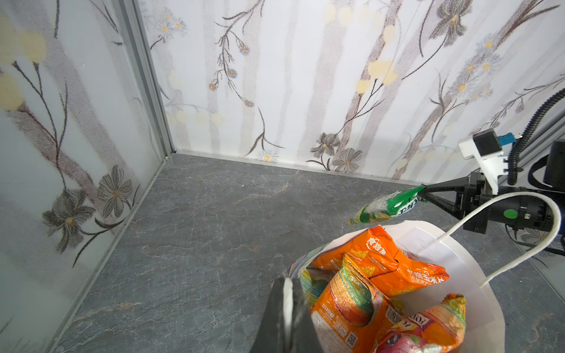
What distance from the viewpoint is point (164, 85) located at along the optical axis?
20.13 inches

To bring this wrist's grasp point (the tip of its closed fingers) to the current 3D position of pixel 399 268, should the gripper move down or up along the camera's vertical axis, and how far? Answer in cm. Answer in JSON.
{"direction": "down", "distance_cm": 5.2}

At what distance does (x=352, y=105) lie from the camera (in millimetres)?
577

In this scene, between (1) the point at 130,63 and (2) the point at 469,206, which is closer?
(2) the point at 469,206

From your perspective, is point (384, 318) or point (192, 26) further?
point (192, 26)

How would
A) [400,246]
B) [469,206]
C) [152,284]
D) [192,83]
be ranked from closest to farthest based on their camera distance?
[400,246] < [469,206] < [152,284] < [192,83]

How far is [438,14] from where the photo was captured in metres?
0.45

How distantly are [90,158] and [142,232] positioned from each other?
0.545 ft

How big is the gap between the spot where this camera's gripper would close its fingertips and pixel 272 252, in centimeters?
38.1

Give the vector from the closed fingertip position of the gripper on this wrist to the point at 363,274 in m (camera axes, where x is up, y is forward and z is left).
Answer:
(-0.064, 0.150, -0.094)

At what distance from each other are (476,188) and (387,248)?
8.76 inches

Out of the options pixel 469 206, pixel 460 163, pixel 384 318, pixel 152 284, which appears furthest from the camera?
pixel 460 163

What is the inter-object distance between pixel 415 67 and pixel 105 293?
818 millimetres

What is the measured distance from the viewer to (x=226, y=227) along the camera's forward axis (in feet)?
1.55

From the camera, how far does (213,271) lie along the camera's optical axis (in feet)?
1.33

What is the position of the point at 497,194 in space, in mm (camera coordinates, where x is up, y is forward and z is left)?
(-29, 309, -328)

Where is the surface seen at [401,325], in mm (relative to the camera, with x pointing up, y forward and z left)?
(-154, 215, -123)

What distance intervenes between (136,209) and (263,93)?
1.359ft

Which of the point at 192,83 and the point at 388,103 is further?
the point at 388,103

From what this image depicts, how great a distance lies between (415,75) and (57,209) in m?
0.81

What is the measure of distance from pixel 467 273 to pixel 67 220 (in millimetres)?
617

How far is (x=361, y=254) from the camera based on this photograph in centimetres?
24.0

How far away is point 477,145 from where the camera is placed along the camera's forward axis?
30.9 centimetres

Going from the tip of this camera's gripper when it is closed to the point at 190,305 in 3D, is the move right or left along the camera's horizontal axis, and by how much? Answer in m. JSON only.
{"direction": "left", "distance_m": 0.178}

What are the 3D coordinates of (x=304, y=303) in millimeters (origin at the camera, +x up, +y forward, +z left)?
(-45, 74, -6)

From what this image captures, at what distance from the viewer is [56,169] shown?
1.027ft

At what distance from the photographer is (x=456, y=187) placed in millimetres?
343
